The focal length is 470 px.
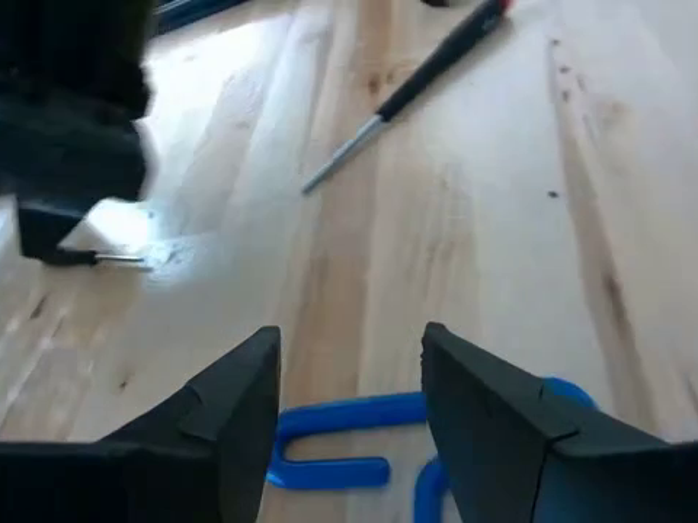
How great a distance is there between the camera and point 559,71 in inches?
9.41

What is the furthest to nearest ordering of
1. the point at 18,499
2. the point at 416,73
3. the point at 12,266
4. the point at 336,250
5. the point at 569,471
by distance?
1. the point at 12,266
2. the point at 416,73
3. the point at 336,250
4. the point at 569,471
5. the point at 18,499

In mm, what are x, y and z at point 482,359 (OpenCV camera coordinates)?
(24, 18, 88)

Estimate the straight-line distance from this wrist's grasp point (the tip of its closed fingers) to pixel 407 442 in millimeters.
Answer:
56

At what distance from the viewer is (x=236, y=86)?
35.6cm

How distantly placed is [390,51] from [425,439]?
0.248 meters

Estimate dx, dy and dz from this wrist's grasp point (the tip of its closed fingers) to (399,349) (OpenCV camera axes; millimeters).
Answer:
(16, 12, 61)

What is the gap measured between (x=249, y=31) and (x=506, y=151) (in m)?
0.302

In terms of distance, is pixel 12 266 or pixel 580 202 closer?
pixel 580 202

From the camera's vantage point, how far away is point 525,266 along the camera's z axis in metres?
0.176

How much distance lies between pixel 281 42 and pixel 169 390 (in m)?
0.296

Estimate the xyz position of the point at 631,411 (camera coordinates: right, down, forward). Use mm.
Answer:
(78, 42, 136)

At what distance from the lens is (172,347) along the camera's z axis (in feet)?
0.681

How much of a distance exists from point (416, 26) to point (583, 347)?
0.810ft

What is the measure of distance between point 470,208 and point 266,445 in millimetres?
145

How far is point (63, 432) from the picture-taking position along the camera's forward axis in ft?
0.645

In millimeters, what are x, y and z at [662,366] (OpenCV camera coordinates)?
(90, 30, 141)

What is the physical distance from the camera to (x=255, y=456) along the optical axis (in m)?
0.075

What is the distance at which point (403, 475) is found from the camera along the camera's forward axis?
14.3 cm

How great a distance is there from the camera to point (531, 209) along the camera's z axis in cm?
19.1

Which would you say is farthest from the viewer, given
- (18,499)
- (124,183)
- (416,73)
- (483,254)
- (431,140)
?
(416,73)

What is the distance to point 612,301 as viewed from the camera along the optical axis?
158 millimetres

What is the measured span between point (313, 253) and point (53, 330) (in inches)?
6.05

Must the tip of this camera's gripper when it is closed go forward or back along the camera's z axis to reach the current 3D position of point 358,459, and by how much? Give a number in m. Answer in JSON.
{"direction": "forward", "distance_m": 0.038}

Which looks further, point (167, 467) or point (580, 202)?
point (580, 202)

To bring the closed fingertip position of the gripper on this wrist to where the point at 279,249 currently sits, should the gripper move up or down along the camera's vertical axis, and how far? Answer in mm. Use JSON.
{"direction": "up", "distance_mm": 26}
